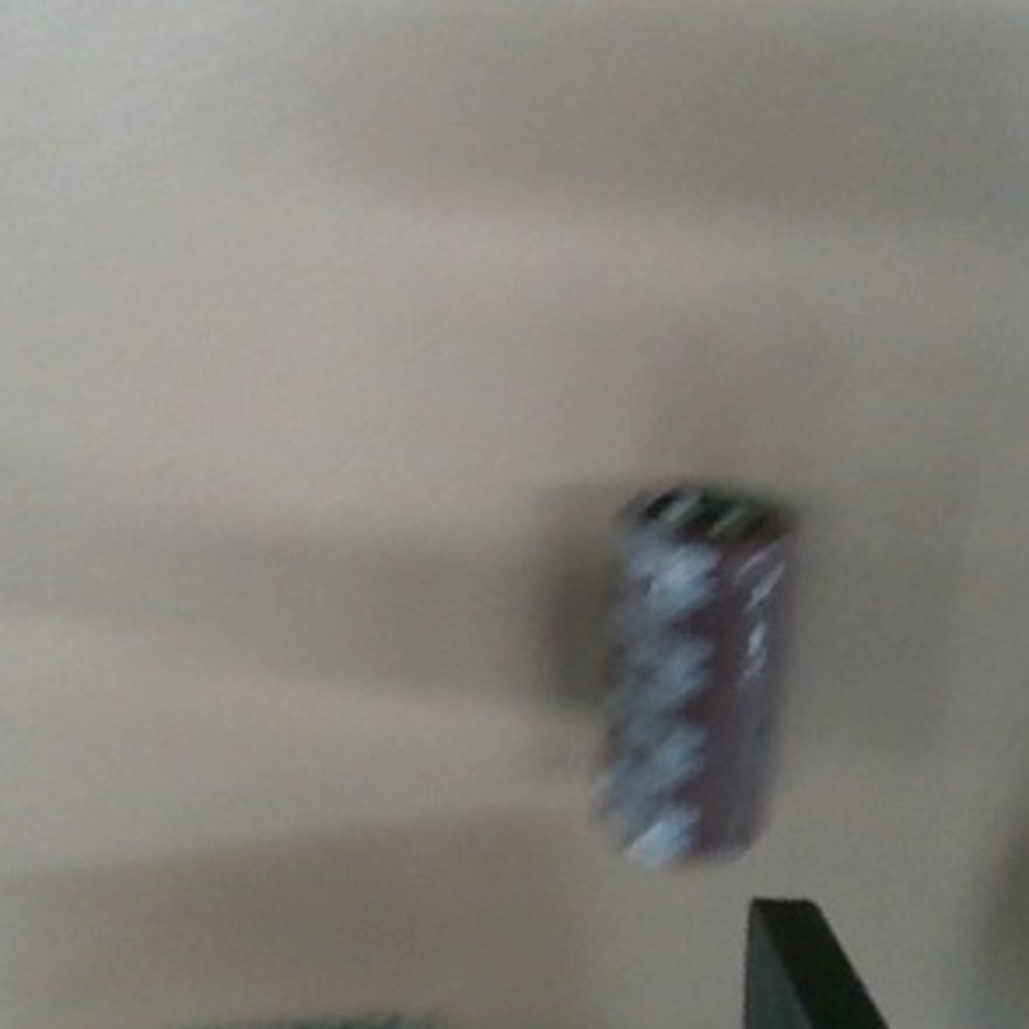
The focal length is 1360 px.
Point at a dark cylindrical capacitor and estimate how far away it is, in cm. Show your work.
Location: (694, 687)
Opposite edges: (683, 857), (711, 487)
Size in the image = √((711 − 683)² + (857 − 487)²) = 371 px
Real size ≈ 6.8 cm
Distance = focal length × real size ÷ size in the image = 1360 × 6.8 ÷ 371 = 24.9 cm
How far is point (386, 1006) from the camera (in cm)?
29.3
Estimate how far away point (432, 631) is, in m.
0.265
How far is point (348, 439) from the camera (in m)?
0.254
